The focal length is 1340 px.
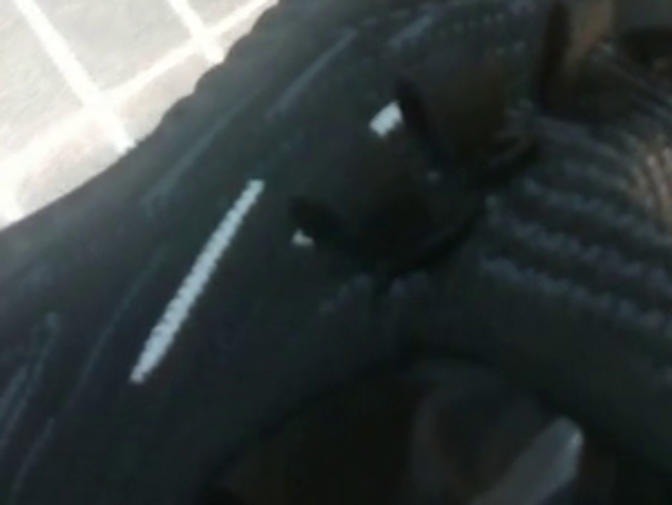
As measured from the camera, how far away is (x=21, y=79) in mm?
396

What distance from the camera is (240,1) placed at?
413 millimetres

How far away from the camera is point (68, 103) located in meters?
0.398

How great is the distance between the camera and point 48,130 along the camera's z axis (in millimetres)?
395

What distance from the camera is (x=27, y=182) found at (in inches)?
15.44
